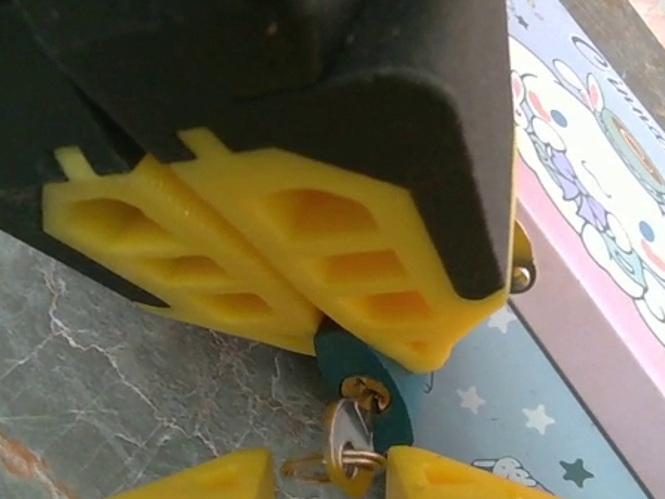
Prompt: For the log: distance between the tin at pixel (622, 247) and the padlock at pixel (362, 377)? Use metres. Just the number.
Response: 0.074

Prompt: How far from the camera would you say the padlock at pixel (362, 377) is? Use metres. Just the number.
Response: 0.091

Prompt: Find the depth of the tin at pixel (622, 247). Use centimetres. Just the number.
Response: 12.9

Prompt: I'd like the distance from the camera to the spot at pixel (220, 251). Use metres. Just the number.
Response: 0.063

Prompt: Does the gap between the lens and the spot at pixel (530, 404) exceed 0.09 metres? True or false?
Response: true

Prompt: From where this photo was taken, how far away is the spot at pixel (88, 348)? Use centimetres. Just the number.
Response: 14.9

